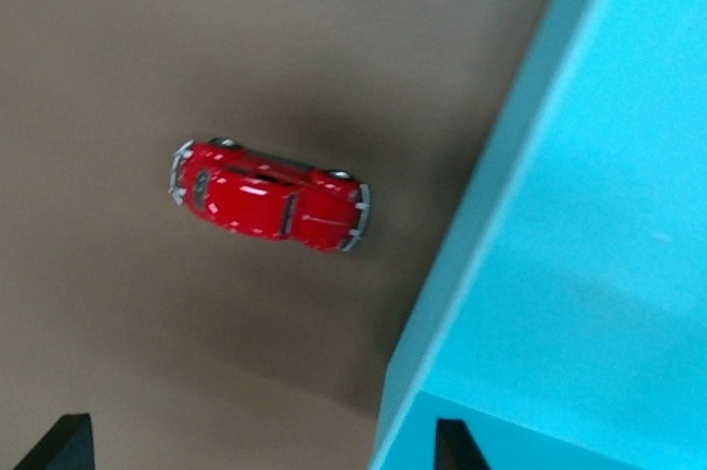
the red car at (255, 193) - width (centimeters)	5
